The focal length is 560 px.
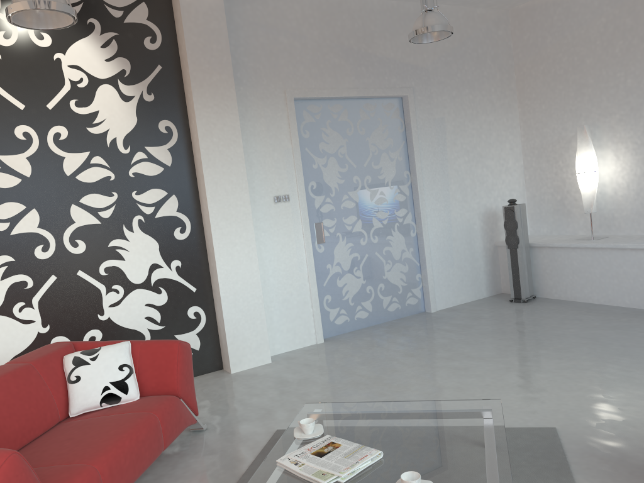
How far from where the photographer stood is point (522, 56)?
6941 mm

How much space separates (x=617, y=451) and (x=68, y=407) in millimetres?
3063

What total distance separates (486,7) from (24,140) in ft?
17.6

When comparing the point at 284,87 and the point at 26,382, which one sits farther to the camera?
the point at 284,87

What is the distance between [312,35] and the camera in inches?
221

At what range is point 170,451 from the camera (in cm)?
352

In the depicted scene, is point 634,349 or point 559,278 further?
point 559,278

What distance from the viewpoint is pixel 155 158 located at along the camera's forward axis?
4.85 metres

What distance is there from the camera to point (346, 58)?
19.1ft

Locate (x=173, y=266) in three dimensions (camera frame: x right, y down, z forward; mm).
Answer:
(-1311, 220, 4937)

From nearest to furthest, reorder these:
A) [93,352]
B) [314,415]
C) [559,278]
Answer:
[314,415], [93,352], [559,278]

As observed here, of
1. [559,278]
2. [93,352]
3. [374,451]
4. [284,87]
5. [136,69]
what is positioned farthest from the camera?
[559,278]

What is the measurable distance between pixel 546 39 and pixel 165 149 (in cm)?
467

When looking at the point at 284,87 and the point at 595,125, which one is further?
the point at 595,125

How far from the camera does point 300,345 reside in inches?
220

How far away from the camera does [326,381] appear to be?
4482 millimetres

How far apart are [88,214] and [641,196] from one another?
18.0 feet

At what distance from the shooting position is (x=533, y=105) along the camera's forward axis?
6902 millimetres

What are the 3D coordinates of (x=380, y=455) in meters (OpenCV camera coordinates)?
(0.26, 0.96, 2.49)

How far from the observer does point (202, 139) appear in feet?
15.9

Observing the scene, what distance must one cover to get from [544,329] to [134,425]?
12.4ft

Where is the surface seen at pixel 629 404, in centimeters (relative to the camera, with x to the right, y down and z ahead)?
(187, 99, 339)

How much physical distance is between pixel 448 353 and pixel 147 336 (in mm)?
2608
